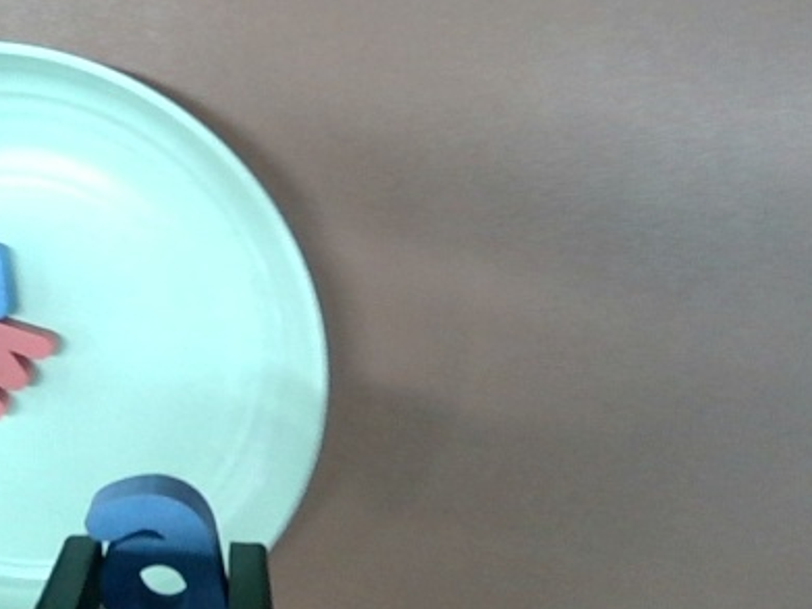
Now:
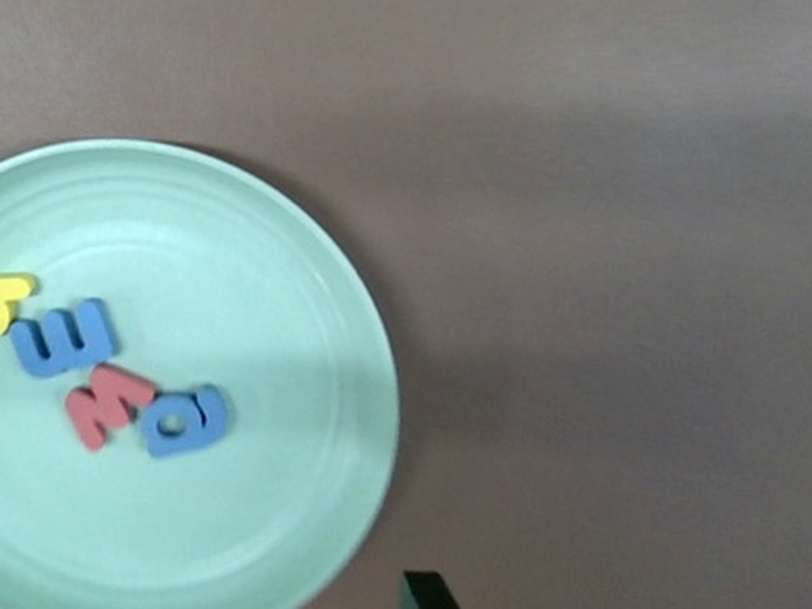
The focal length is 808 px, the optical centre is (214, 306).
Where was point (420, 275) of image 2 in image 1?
[376, 278]
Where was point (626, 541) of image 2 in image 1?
[541, 607]
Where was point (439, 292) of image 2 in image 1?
[394, 301]
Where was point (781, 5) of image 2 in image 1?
out of view
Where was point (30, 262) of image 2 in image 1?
out of view
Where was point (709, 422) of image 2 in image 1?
[657, 496]
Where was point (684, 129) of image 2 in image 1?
[702, 168]
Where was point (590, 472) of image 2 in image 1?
[519, 529]
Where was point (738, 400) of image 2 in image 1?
[693, 477]
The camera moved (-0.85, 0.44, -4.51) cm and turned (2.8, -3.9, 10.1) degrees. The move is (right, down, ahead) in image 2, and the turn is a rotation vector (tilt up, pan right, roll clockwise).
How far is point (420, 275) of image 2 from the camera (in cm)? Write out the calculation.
Same point in image 1: (376, 278)
Lens distortion: small
Without the rotation = (376, 278) rotated by (-2.8, 3.9, -10.1) degrees = (429, 284)
Parallax in x = 429 - 420 = 9 px, too small to triangulate
Depth by eye ≈ 30.1 cm
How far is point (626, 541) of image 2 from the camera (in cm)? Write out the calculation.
Same point in image 1: (541, 607)
Lens distortion: small
Without the rotation = (541, 607) rotated by (-2.8, 3.9, -10.1) degrees = (668, 593)
Parallax in y = 593 - 541 = 52 px
Pixels from centre = 593 - 306 = 287 px
Depth = (focal length × move down - pixels from centre × move ahead) / parallax = (808 × 0.44 - 287 × (-4.51)) / 52 = (355.52 - (-1294.37)) / 52 = 1649.89 / 52 = 31.7 cm
